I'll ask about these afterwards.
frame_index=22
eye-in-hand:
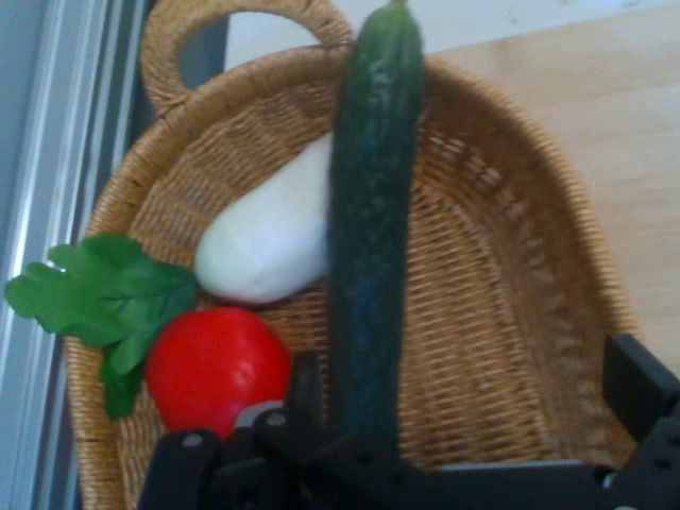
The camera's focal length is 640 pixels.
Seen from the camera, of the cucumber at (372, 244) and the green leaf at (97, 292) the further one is the green leaf.
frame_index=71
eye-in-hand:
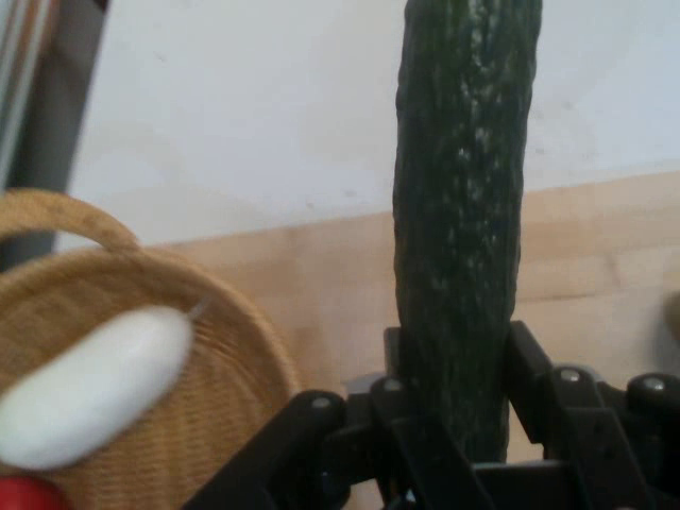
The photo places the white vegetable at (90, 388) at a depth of 356 mm.
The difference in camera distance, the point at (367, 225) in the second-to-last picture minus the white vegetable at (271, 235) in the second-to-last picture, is -49 mm.
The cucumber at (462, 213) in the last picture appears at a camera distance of 152 mm.
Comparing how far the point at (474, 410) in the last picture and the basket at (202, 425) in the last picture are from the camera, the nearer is the point at (474, 410) in the last picture.
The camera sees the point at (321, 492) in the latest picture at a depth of 129 mm.
